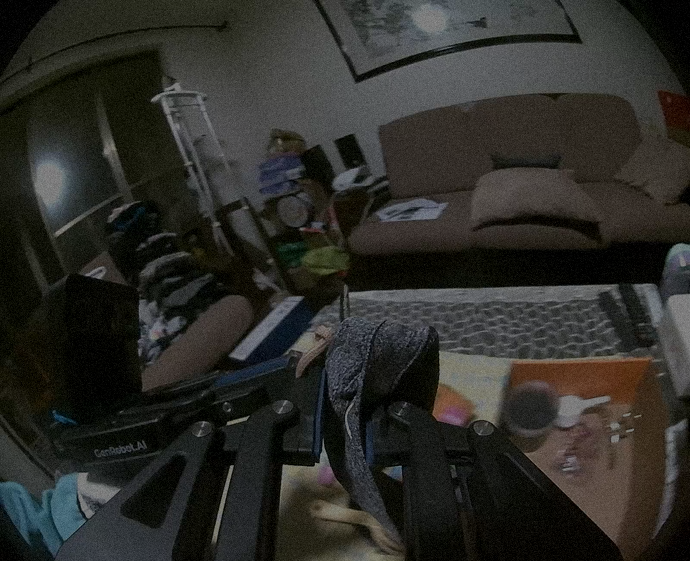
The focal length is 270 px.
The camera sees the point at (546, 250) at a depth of 0.74 meters.
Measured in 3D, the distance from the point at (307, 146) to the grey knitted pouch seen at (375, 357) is 2.16 meters.
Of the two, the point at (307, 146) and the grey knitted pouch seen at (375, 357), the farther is the point at (307, 146).
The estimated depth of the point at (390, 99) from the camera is 1.42 meters.
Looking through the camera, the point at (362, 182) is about 1.32 meters away.
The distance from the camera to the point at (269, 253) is 1.43 meters.
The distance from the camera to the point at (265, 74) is 1.67 meters.
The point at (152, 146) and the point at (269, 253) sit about 1.18 meters from each other.
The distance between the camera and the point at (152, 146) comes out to 1.28 meters.
